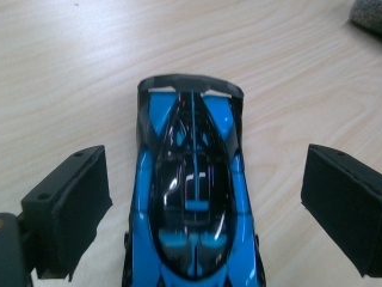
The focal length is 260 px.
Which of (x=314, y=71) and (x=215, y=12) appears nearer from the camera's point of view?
(x=314, y=71)

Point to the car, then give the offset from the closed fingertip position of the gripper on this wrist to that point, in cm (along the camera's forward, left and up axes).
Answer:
[194,197], offset (1.9, 0.3, -2.0)

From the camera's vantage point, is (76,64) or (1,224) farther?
(76,64)

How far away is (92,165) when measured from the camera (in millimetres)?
81

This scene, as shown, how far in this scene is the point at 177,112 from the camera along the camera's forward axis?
0.506 feet

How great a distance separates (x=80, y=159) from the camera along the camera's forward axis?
8.2 centimetres

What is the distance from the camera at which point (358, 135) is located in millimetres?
212

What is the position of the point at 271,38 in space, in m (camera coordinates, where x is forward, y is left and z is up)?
(0.262, -0.080, 0.105)

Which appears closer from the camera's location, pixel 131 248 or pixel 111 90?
pixel 131 248

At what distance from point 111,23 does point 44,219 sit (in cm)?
22.2

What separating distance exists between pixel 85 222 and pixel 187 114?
94mm

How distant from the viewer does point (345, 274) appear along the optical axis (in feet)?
0.504

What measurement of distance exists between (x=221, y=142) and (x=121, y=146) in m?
0.068

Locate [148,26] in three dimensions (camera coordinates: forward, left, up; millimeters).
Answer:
(242, 40, 110)

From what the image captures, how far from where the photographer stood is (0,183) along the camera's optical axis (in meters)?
0.147

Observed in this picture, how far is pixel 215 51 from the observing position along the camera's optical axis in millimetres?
238

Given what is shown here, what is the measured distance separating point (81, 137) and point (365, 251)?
16.1 centimetres

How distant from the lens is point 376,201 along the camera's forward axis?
2.60 inches
